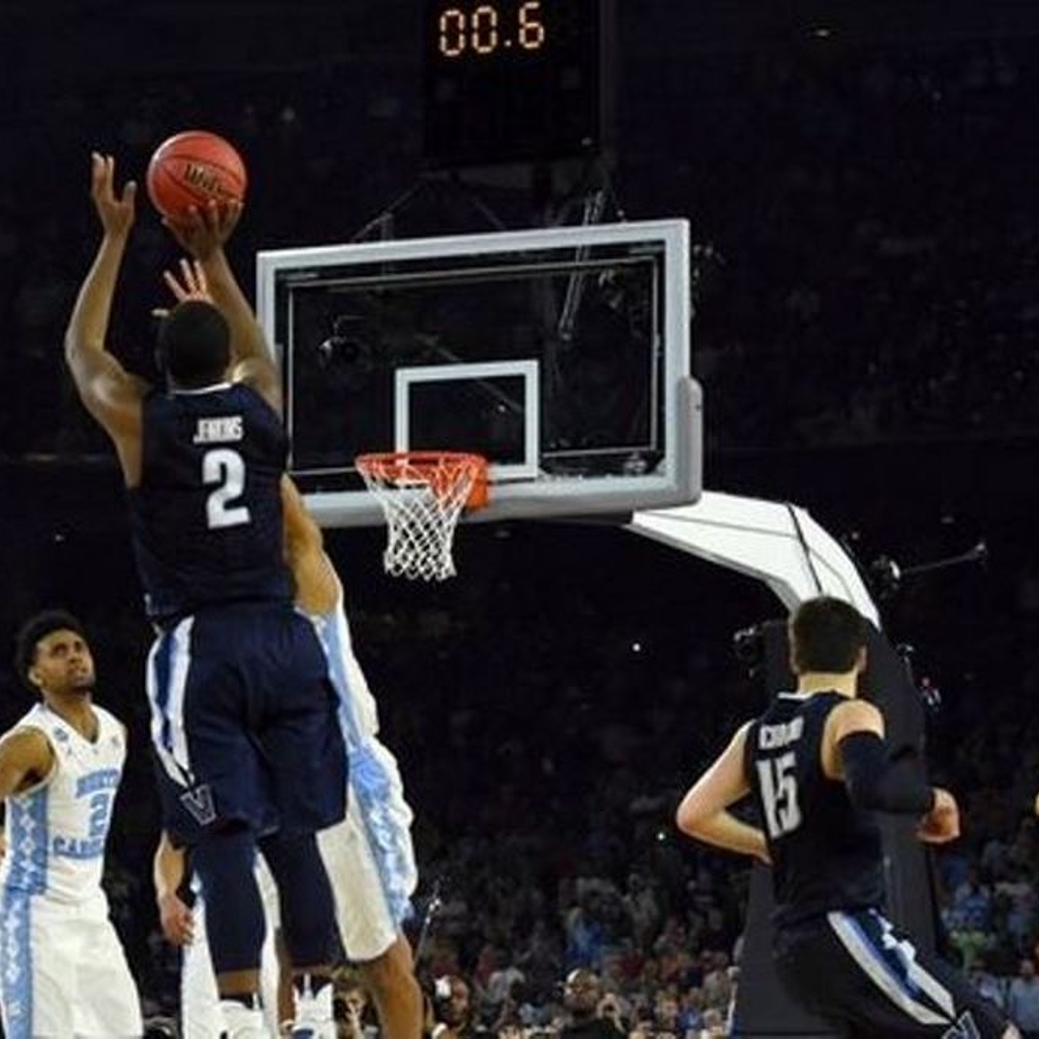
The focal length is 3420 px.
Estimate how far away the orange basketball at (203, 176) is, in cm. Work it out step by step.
Edges: (145, 176), (248, 176)
Real size ≈ 29.2 cm
Size in pixels = 248 - 145 = 103 px
Distance from the camera = focal length * real size / size in pixels = 3420 * 29.2 / 103 = 969.6 cm
